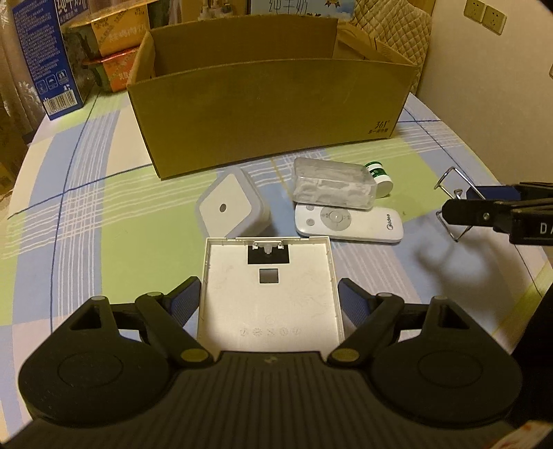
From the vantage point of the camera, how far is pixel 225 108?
0.234 m

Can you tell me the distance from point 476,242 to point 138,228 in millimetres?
410

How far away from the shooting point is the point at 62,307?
18.8cm

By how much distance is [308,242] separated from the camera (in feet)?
0.572

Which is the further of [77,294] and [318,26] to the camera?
[318,26]

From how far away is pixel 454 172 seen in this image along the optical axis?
32.8cm

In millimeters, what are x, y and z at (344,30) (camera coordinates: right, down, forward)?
(128, -328, 346)

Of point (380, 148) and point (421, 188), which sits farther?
point (380, 148)

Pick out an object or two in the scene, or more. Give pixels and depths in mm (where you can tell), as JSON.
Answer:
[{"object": "open cardboard box", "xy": [269, 117], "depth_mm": 261}, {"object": "flat white panel", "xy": [269, 290], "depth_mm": 155}, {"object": "white square night light", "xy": [232, 206], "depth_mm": 224}, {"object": "small green-capped bottle", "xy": [381, 175], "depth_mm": 269}, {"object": "clear plastic box", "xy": [331, 186]}, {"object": "white Midea remote", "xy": [348, 223], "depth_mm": 247}]

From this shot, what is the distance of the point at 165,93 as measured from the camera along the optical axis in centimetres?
19.9

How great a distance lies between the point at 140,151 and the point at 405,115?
0.449 m

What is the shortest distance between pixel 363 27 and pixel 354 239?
712 millimetres

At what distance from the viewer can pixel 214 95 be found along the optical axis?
218 mm

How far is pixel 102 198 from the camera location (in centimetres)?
26.8

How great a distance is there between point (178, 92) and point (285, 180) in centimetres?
15.4

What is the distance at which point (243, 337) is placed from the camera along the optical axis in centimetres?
13.8

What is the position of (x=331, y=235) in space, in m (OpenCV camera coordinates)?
(0.058, 0.016, 0.239)
